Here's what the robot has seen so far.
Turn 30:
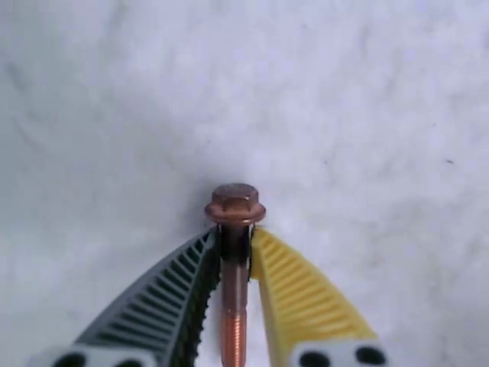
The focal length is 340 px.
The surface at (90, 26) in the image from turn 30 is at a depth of 11.2 cm.
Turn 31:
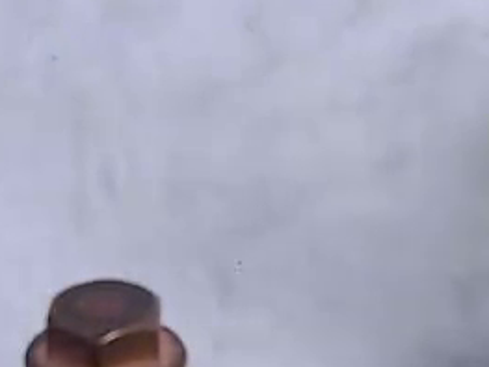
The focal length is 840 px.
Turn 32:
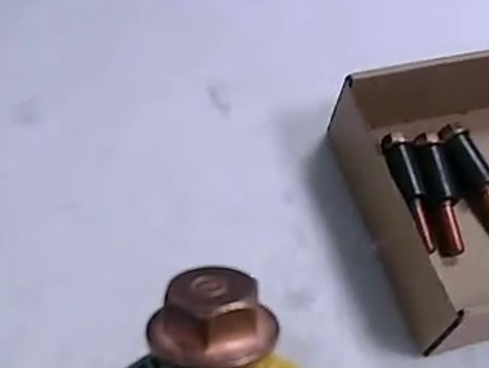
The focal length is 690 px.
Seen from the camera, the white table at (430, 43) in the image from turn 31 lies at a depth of 19.0 cm.
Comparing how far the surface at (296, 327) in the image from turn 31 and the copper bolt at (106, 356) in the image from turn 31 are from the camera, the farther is the surface at (296, 327) in the image from turn 31.
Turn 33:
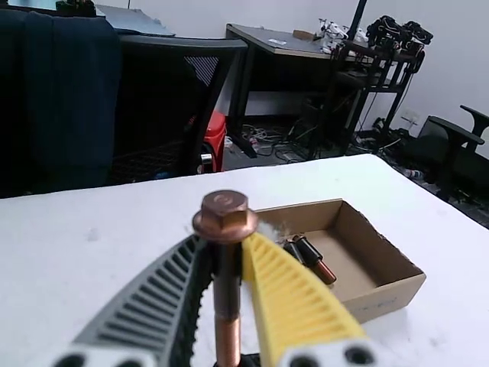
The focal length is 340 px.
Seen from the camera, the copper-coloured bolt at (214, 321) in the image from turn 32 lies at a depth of 11.2 cm.
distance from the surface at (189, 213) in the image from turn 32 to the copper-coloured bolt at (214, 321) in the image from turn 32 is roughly 27.0 cm
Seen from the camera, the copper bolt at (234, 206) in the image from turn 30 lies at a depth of 11.3 cm.
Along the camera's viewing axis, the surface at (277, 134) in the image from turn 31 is 19.6 cm out.
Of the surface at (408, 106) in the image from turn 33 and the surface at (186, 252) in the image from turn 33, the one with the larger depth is the surface at (408, 106) in the image from turn 33.
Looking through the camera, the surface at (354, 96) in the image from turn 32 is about 37.9 cm away.
